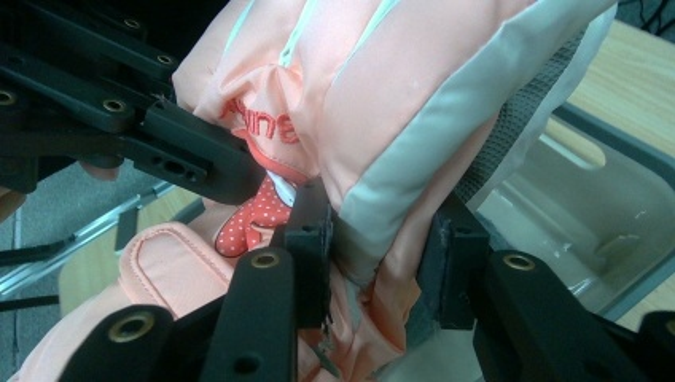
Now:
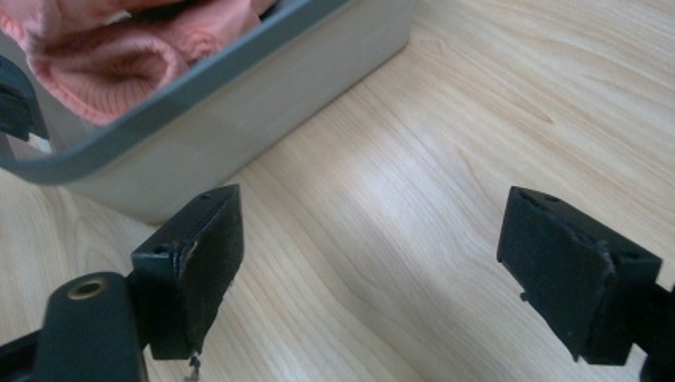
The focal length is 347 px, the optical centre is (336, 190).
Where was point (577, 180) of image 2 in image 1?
out of view
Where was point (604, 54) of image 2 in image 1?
out of view
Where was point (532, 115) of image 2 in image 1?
out of view
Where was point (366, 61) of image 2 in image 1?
hidden
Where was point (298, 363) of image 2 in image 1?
out of view
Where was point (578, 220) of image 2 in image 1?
on the gripper
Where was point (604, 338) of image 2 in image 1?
on the gripper
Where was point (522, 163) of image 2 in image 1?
out of view
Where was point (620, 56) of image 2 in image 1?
out of view
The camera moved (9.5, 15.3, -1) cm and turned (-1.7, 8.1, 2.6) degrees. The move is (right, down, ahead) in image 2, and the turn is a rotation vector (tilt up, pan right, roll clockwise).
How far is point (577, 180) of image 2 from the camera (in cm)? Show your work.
In image 1: out of view, so can't triangulate
Depth ≈ 20.0 cm
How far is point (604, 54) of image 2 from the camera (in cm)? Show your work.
In image 1: out of view, so can't triangulate
Depth ≈ 23.8 cm
